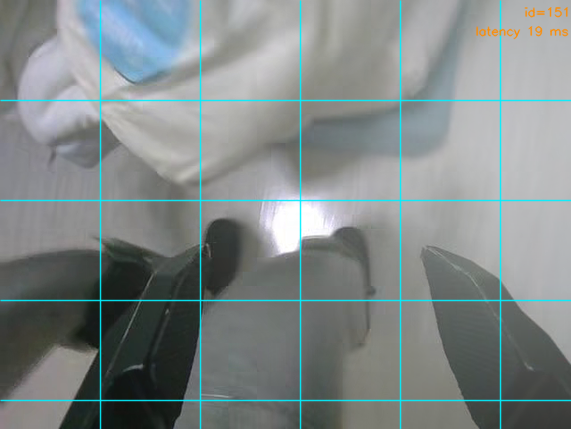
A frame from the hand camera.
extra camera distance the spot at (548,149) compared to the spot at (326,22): 16.6 in
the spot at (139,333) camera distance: 2.8 in
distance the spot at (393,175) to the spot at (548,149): 10.2 in
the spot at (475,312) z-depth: 3.3 in
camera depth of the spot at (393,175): 25.6 in
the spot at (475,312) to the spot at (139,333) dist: 2.8 in
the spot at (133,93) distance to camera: 9.8 in
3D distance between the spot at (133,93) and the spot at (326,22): 5.3 in
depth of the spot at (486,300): 3.2 in
